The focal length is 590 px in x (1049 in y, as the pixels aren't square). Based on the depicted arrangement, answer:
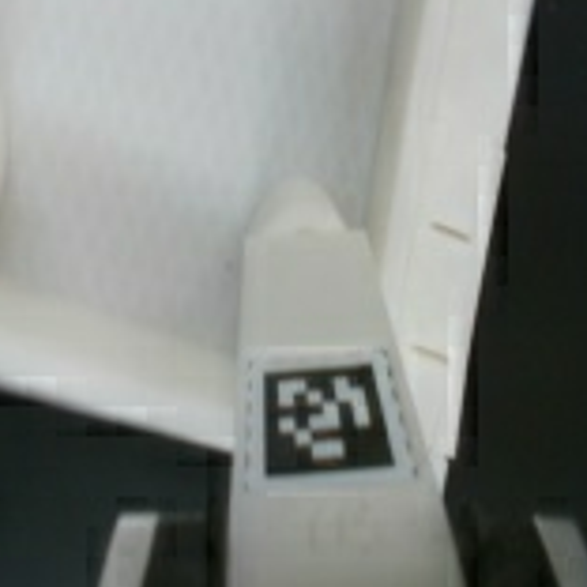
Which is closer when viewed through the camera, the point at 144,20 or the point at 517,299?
the point at 144,20

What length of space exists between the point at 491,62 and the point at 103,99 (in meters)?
0.109

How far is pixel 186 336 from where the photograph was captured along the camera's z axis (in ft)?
0.611

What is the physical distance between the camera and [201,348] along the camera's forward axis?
0.187m

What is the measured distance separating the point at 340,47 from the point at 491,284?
0.067 m

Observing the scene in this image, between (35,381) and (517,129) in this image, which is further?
(517,129)

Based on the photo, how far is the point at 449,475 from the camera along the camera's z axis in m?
0.202

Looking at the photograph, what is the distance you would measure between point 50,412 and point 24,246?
1.20 inches

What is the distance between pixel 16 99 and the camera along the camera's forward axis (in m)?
0.171

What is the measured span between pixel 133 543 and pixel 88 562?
12.5 cm

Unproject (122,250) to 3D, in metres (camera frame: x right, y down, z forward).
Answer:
(-0.052, -0.007, 0.180)

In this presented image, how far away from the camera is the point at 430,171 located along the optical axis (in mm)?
158

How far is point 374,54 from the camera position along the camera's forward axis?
0.178 meters

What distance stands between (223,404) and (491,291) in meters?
0.090

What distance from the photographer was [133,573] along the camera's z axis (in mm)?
80

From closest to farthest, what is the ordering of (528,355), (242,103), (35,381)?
(35,381) → (242,103) → (528,355)

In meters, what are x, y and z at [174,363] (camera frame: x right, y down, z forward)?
(-0.035, 0.011, 0.175)

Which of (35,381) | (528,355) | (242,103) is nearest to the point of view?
(35,381)

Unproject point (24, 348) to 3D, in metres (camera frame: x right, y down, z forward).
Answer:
(-0.070, 0.008, 0.157)

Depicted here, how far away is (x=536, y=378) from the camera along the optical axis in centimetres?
20.0

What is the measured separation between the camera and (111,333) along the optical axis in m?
0.175

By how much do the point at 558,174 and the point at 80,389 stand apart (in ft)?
0.491

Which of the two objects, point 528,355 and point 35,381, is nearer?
point 35,381
